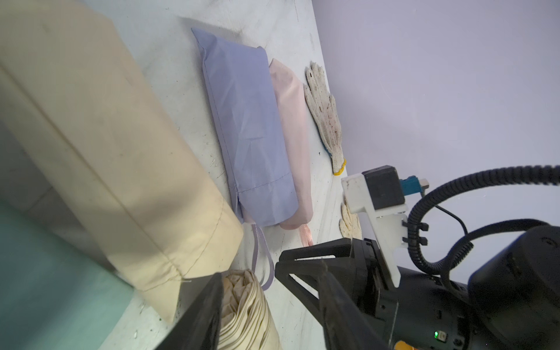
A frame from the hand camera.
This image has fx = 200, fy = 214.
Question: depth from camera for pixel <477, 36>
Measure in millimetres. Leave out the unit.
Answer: 375

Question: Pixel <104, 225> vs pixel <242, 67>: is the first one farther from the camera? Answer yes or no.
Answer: no

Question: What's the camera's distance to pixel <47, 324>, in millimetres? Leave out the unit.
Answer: 79

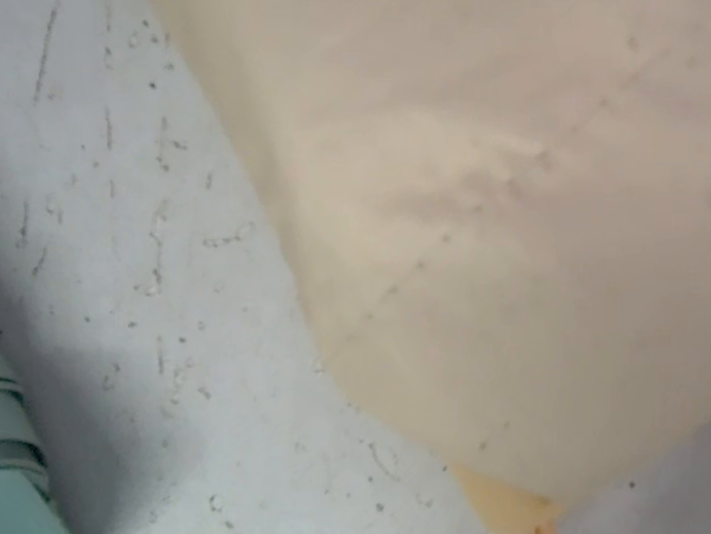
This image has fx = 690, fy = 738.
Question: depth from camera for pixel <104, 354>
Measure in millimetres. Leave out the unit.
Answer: 156

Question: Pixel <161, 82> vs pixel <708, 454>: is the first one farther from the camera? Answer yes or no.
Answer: yes

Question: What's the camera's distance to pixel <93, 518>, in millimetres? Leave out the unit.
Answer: 157

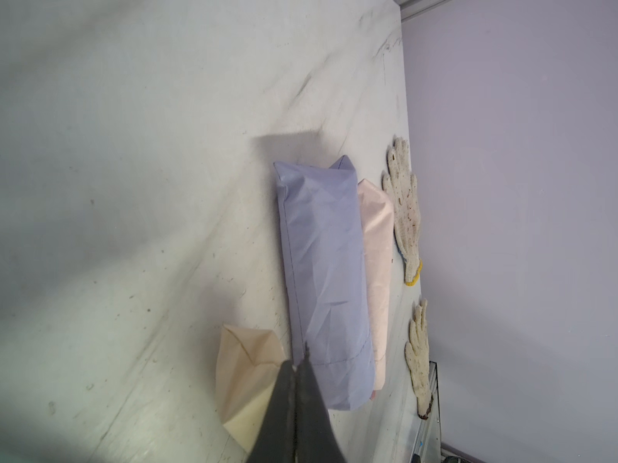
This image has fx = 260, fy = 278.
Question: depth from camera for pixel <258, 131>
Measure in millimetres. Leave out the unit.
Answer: 168

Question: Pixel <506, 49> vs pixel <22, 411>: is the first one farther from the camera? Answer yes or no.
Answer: yes

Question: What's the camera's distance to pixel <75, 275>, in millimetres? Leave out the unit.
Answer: 94

